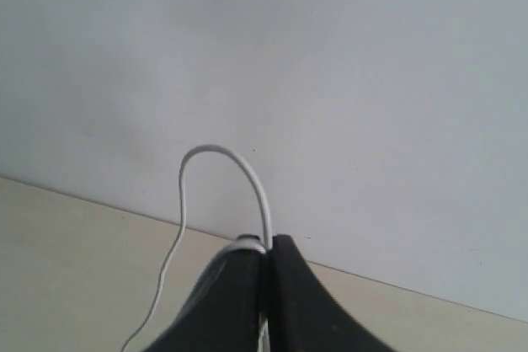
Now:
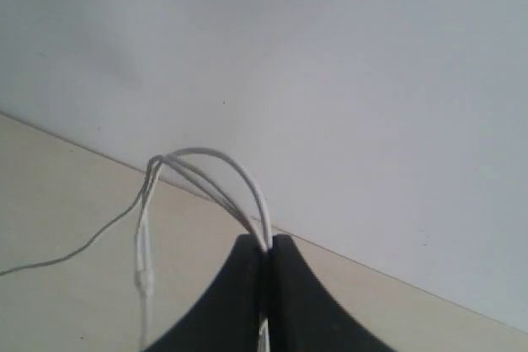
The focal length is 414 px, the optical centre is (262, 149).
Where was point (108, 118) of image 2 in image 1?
[152, 184]
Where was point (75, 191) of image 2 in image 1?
[130, 258]
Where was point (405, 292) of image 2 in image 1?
[471, 319]
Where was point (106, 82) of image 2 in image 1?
[146, 152]
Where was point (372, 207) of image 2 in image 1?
[418, 235]
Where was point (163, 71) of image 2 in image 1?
[196, 134]
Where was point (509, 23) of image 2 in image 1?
[515, 37]
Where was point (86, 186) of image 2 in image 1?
[140, 252]
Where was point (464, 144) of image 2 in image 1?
[498, 159]
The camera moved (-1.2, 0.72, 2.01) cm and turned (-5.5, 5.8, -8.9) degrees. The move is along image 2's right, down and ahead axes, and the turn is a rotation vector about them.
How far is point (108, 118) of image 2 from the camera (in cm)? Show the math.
Same point in image 1: (152, 184)
Lens distortion: small
Corrected for the turn = (152, 184) rotated by (5.5, -5.8, 8.9) degrees = (105, 124)
Disparity in y = 124 - 118 = 6 px, too small to triangulate
Depth ≈ 55.7 cm
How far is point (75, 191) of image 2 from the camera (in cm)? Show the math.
Same point in image 1: (130, 258)
Lens distortion: small
Corrected for the turn = (130, 258) rotated by (5.5, -5.8, 8.9) degrees = (72, 195)
Disparity in y = 195 - 191 = 4 px, too small to triangulate
Depth ≈ 54.2 cm
